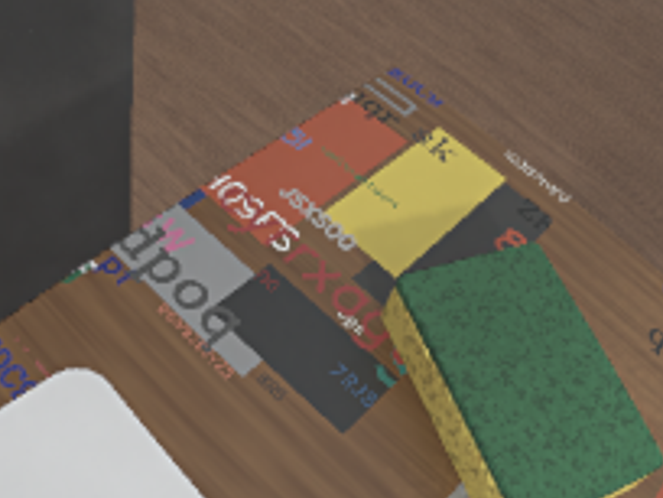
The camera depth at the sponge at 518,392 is 293 millimetres.
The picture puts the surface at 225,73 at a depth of 1489 millimetres.
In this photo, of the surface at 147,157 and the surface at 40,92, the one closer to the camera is the surface at 40,92.
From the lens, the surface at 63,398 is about 283 millimetres away.
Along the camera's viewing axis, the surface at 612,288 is 376 millimetres out.
